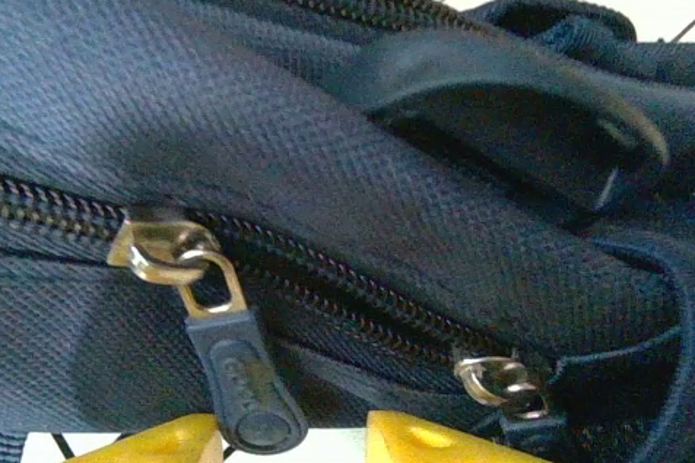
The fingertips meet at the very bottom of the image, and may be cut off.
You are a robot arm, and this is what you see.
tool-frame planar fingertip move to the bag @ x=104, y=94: Left by 2.3 centimetres; up by 5.6 centimetres
